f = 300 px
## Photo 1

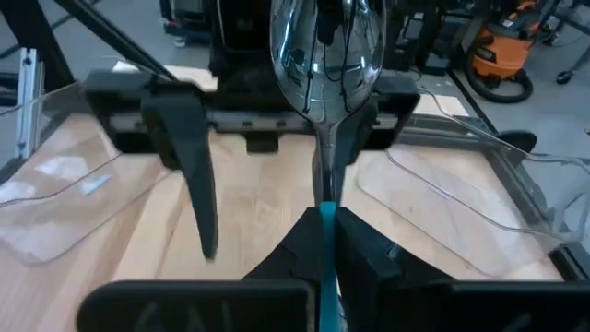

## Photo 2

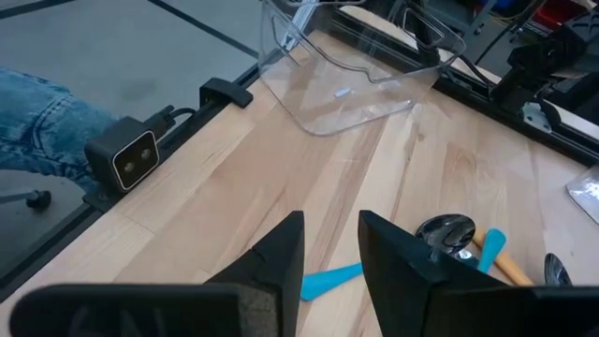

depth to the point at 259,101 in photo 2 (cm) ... 38.5
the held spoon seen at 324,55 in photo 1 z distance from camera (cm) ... 10.9
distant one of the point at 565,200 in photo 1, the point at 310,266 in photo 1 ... point at 565,200 in photo 1
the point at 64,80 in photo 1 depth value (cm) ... 44.8
